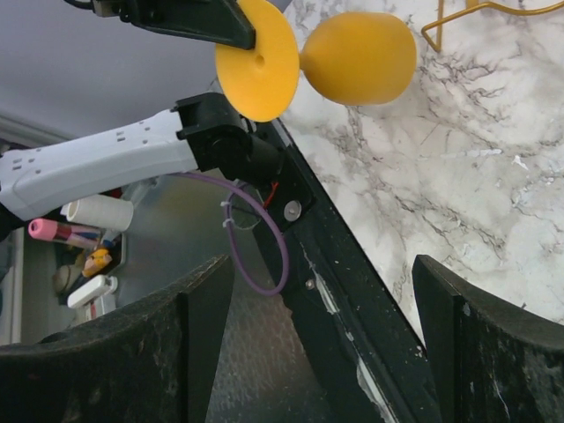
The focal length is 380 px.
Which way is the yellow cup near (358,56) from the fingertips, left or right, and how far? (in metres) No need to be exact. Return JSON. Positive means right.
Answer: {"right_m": 0.02}
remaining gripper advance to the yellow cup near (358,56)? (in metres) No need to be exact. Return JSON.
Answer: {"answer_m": 0.20}
